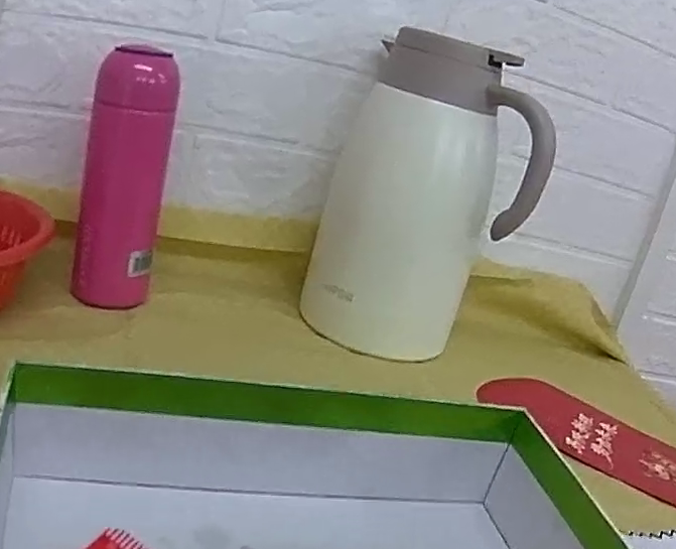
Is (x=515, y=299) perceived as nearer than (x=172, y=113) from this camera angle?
No

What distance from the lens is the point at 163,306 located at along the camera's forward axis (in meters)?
0.592

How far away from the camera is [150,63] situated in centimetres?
51.8

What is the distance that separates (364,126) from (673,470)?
367mm

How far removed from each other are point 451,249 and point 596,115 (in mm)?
255

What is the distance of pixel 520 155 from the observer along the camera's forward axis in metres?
0.713

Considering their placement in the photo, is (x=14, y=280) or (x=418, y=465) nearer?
(x=418, y=465)

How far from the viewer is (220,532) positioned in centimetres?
35.5

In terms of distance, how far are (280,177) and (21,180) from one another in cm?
22.6

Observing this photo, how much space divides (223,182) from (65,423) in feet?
1.122

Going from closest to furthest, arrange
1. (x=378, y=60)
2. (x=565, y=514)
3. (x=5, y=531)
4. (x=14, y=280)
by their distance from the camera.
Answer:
1. (x=5, y=531)
2. (x=565, y=514)
3. (x=14, y=280)
4. (x=378, y=60)

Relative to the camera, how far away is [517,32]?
0.662m

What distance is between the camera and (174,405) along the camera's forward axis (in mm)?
359

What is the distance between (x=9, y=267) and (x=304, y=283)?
0.861ft

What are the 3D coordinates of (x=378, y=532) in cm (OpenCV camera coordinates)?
(2.3, 13.8, 38.8)

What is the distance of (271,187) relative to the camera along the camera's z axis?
2.176 ft

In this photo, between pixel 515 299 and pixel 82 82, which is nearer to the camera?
pixel 82 82

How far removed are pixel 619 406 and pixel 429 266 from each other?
228 mm

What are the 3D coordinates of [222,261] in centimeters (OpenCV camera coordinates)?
(-10.2, -1.2, 66.0)

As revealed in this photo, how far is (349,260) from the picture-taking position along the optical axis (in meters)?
0.599

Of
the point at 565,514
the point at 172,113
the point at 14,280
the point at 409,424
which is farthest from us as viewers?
the point at 172,113

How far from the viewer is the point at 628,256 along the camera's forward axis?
2.591 ft

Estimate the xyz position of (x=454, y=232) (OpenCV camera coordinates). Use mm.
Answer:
(92, -34, 586)
